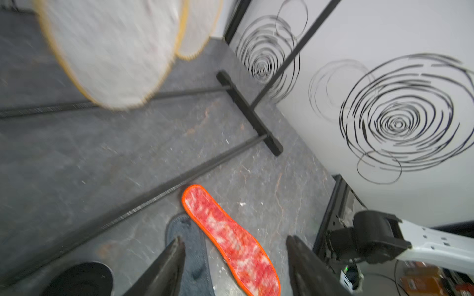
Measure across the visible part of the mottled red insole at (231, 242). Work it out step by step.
Physical size ≈ 6.2 cm
Opposite edges: (219, 251), (247, 231)
Apparent size = √((247 − 219)² + (251 − 231)²) = 34 px
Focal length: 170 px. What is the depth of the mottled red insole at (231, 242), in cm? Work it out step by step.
Depth = focal length × physical size ÷ apparent size = 170 × 6.2 ÷ 34 = 31.0 cm
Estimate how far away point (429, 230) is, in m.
0.328
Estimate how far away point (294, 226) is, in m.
0.400
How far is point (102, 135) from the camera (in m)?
0.278
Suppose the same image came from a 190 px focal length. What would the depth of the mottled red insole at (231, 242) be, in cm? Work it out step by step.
Depth = focal length × physical size ÷ apparent size = 190 × 6.2 ÷ 34 = 34.6 cm
